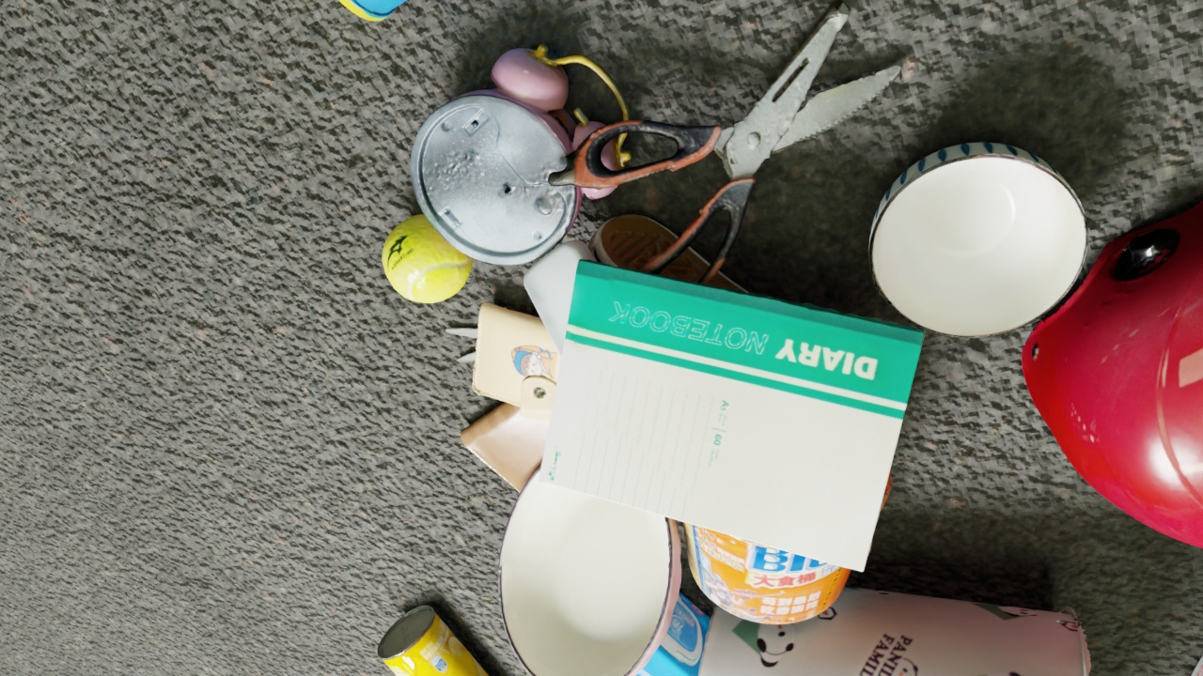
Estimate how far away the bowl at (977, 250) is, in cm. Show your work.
Edge pixels: (869, 239), (1086, 239)
Physical size ≈ 13.1 cm
Apparent size = 1086 − 869 = 217 px
Focal length ≈ 860 px
Depth = focal length × physical size / apparent size = 860 × 13.1 / 217 = 51.9 cm
